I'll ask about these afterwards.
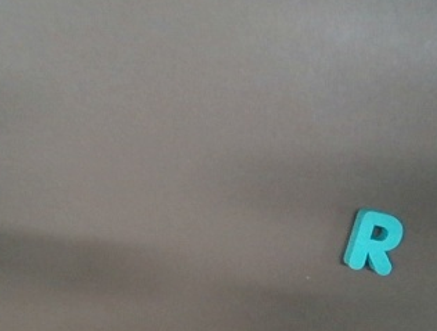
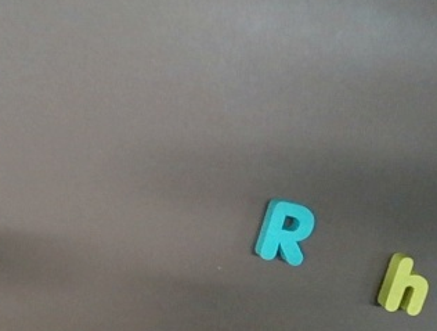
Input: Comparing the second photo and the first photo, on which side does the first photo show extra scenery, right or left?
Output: Left
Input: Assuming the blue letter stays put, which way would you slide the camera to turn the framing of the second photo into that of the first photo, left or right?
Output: Left
